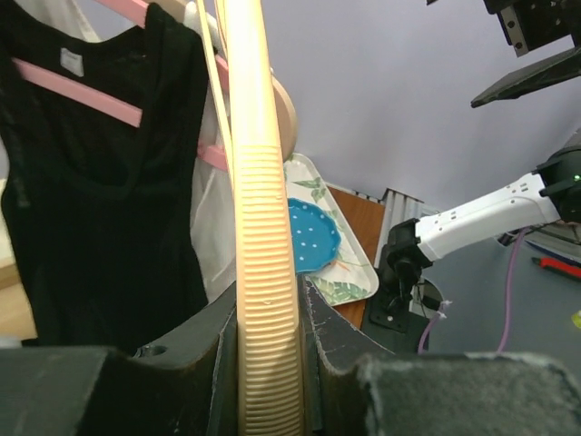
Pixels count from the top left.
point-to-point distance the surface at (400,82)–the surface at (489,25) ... 17.9 centimeters
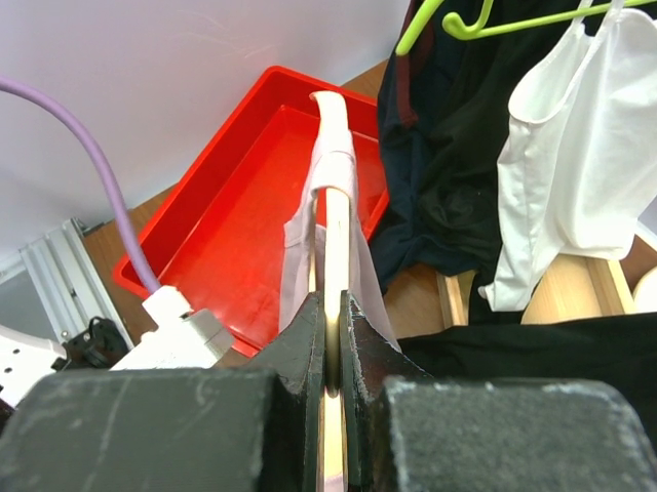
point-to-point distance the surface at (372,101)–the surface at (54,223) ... 55.6 centimeters
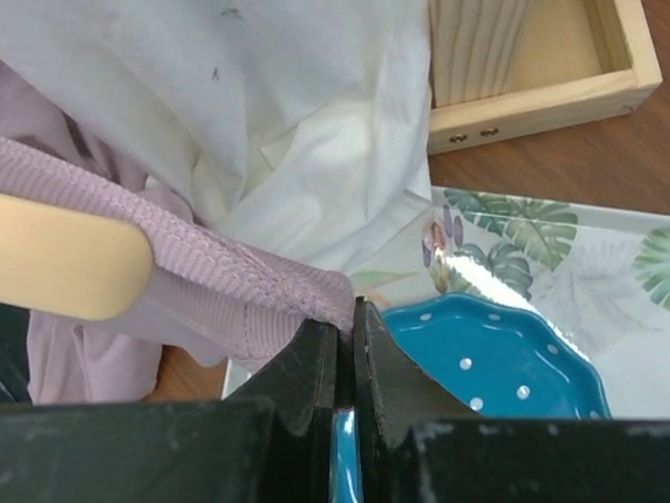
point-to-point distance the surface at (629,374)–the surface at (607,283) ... 6.2 centimeters
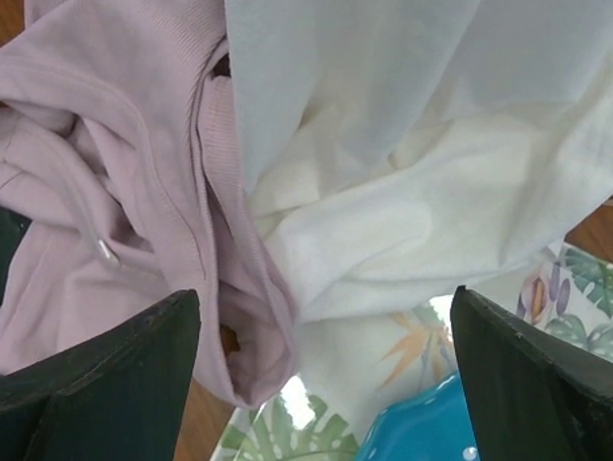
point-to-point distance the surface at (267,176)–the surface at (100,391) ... 19.7 centimeters
